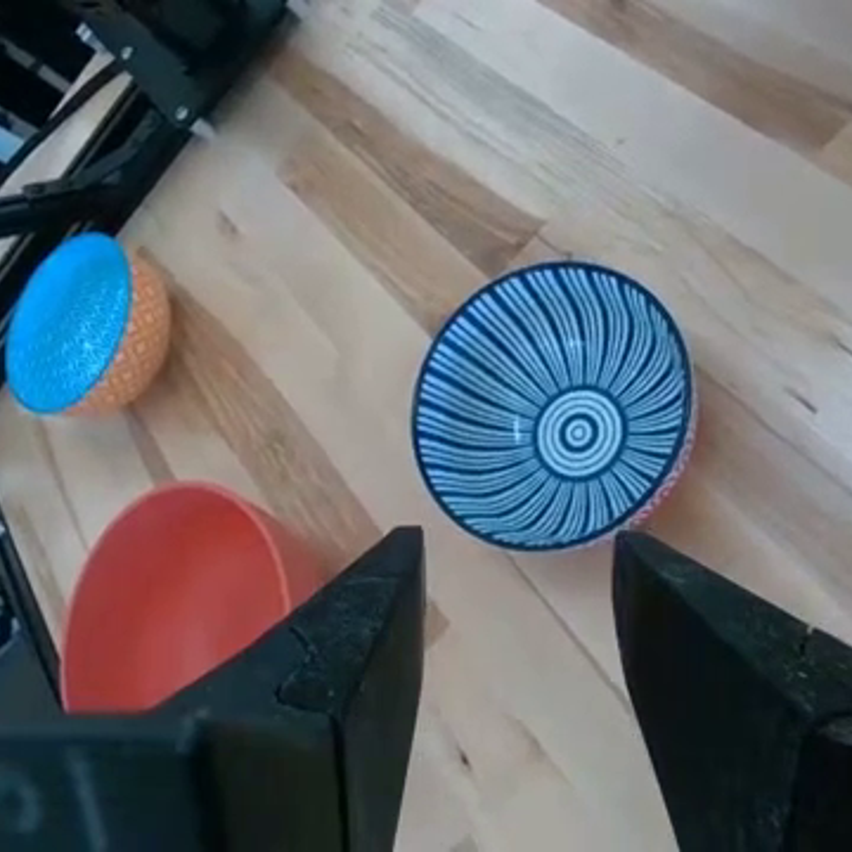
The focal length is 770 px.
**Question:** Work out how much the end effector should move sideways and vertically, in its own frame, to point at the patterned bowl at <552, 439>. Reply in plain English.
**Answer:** It's 35 millimetres to the right and 70 millimetres down in the gripper's frame.

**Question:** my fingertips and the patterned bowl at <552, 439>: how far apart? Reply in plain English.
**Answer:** Looks like 244 millimetres.

